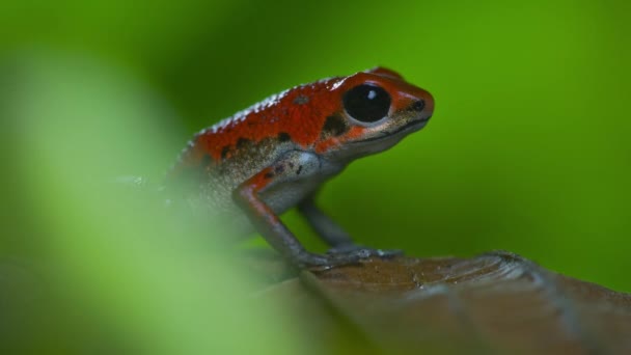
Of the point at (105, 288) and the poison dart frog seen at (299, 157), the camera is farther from the poison dart frog seen at (299, 157).
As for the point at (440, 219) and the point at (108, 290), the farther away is the point at (440, 219).
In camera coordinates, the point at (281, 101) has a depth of 7 cm.
